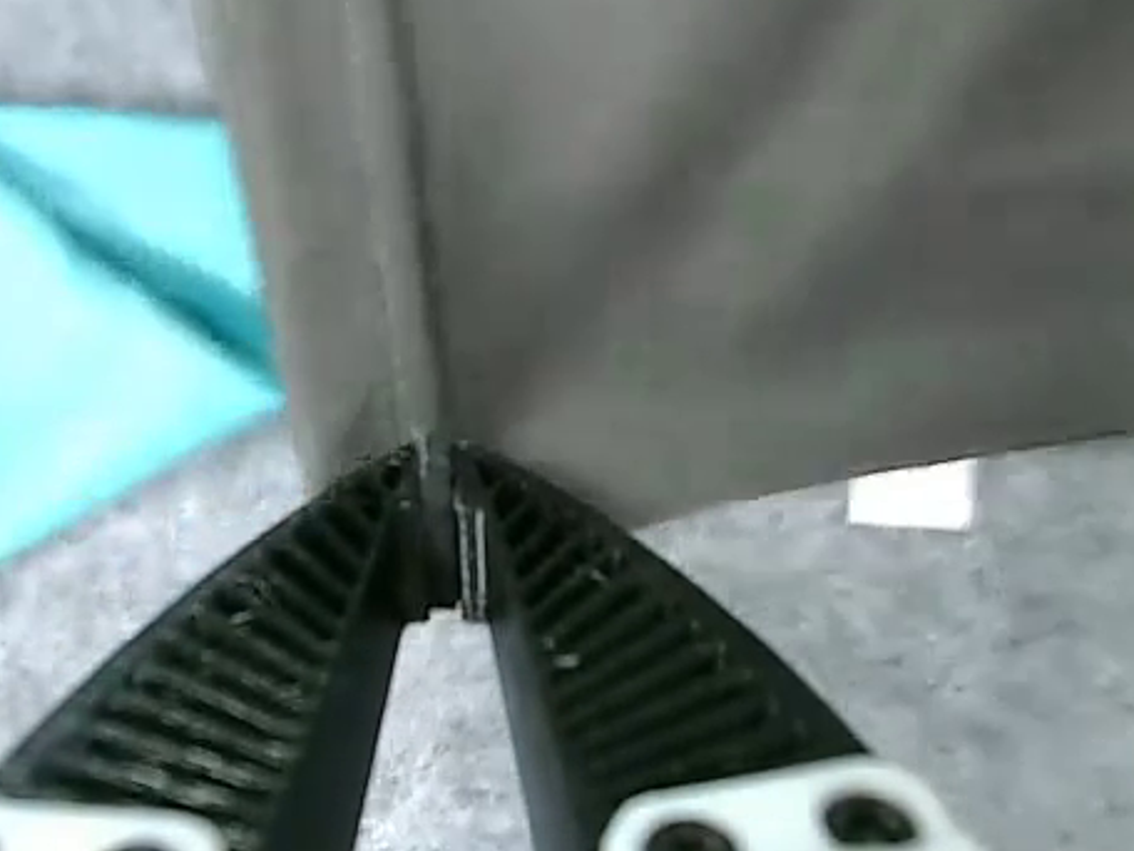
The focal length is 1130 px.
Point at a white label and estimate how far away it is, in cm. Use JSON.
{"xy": [913, 498], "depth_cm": 14.2}
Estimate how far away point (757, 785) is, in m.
0.077
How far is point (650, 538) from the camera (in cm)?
14.1
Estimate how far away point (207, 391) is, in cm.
12.7
